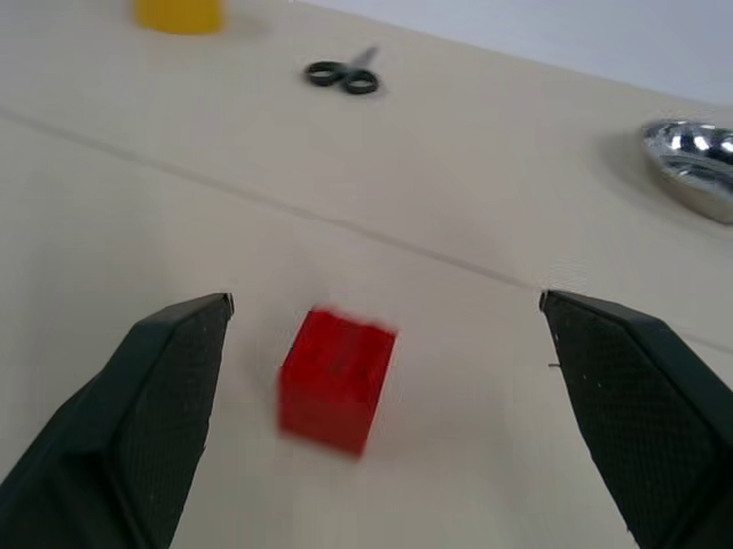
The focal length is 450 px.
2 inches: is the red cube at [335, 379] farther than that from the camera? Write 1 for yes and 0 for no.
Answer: 1
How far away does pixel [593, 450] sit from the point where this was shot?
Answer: 3.2 inches
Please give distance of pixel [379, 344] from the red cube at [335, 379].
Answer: 0.8 inches
